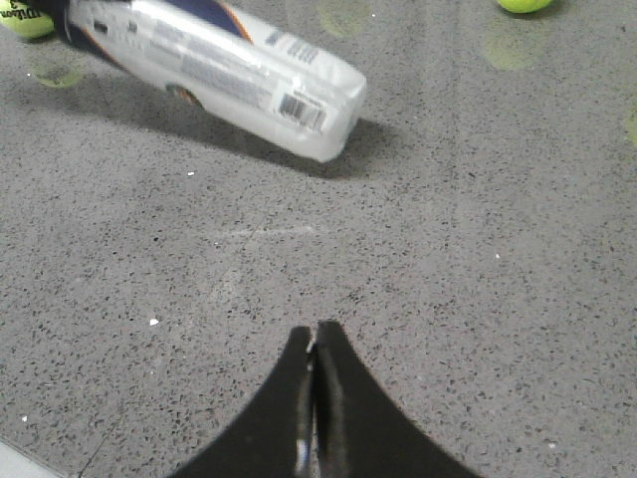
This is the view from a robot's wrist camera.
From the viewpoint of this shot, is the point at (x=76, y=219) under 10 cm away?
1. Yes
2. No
2.
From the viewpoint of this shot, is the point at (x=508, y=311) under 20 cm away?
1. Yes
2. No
2.
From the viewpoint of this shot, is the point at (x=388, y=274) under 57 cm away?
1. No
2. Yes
2.
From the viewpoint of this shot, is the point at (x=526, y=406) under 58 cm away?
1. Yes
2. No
1.
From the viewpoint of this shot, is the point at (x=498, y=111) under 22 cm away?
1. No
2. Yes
1.
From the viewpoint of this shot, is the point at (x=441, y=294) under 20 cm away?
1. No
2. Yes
1.
